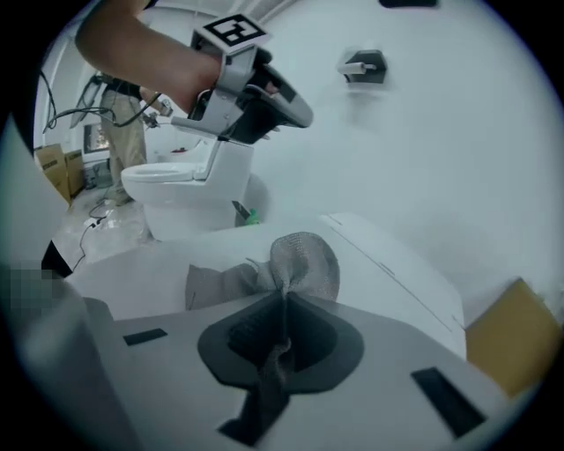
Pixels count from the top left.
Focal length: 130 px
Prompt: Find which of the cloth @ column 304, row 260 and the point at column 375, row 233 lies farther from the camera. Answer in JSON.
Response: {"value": "point at column 375, row 233"}

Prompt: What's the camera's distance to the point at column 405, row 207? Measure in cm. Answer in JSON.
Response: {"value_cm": 34.6}

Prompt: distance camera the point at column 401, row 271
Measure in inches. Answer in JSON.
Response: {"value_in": 7.7}

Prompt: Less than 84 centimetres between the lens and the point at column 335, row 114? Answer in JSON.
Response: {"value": true}

